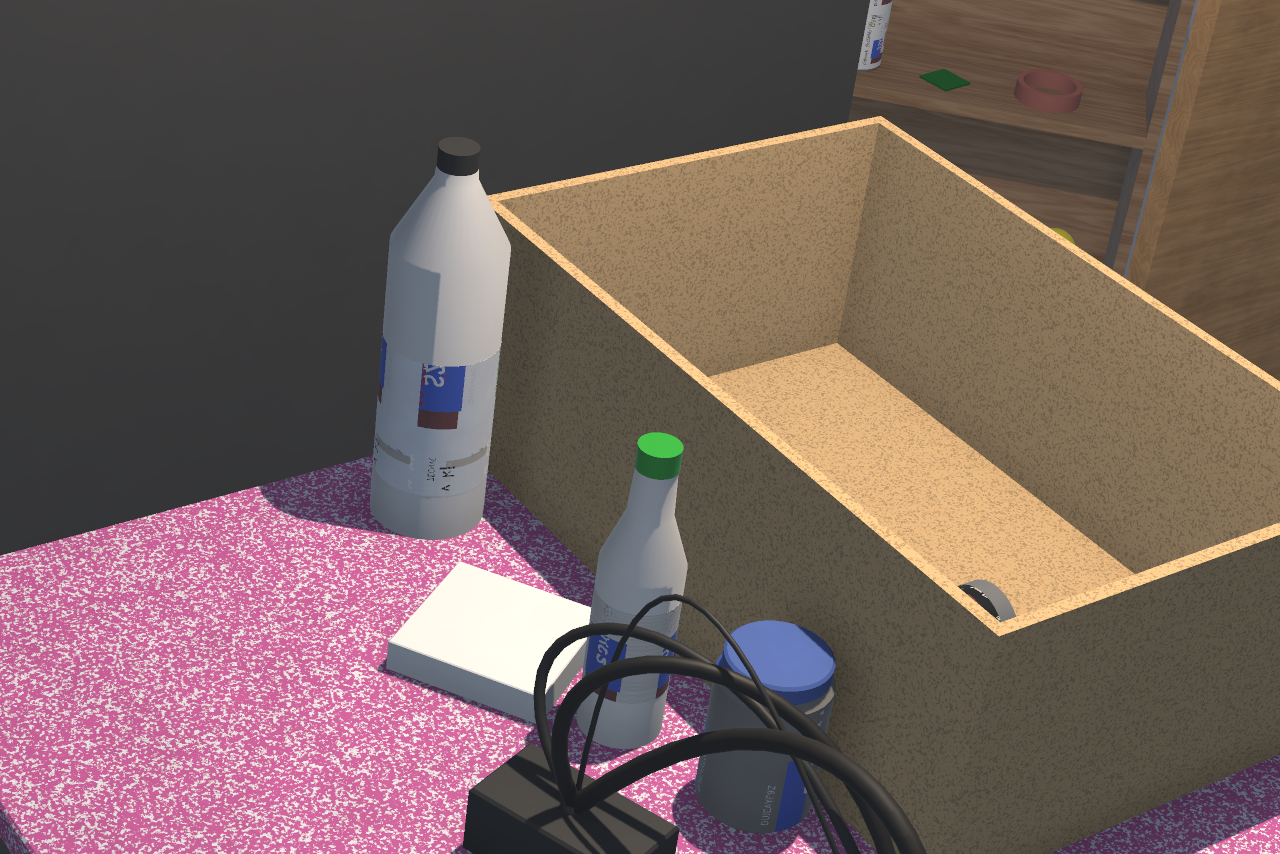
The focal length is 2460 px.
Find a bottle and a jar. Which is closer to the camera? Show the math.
Bottle: pixel (440, 353), depth ≈ 178.1 cm
Jar: pixel (764, 776), depth ≈ 160.2 cm
Comparison: 160.2 < 178.1
Closer: jar
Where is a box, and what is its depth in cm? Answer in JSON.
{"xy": [489, 640], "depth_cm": 173.4}
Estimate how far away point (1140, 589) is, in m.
1.55
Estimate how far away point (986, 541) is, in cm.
195.4
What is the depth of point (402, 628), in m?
1.73
